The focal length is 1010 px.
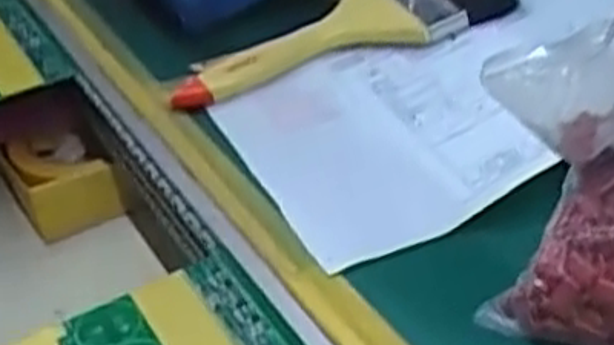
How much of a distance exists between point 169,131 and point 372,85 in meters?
0.14

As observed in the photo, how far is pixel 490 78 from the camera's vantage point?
0.39 meters

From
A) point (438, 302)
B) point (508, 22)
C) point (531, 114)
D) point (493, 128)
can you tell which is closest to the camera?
point (531, 114)

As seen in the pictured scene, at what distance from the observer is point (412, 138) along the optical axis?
21.70 inches

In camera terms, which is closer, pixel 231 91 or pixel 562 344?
pixel 562 344

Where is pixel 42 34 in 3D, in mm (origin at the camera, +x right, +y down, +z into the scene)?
(-199, -105, 784)

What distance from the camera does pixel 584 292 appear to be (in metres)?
0.40

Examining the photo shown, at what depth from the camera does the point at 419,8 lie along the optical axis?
0.59 metres

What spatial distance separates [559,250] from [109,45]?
403mm

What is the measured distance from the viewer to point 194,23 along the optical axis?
690mm

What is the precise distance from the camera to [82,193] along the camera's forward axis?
70.3 cm

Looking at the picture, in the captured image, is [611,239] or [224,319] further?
[224,319]

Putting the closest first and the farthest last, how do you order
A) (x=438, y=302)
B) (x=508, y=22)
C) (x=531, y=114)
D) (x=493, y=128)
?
1. (x=531, y=114)
2. (x=438, y=302)
3. (x=493, y=128)
4. (x=508, y=22)

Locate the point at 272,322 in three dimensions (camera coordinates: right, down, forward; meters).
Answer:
(-0.016, 0.069, 0.473)

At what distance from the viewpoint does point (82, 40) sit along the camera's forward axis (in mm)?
757

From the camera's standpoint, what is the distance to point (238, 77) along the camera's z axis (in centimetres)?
61.4

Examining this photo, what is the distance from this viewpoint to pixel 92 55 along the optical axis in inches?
28.93

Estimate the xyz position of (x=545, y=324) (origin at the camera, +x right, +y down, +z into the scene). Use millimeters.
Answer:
(101, 65, 422)

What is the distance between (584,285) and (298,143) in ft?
0.78

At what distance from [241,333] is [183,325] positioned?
0.03 metres

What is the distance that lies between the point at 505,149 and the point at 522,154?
1.0 centimetres

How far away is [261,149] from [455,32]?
136mm
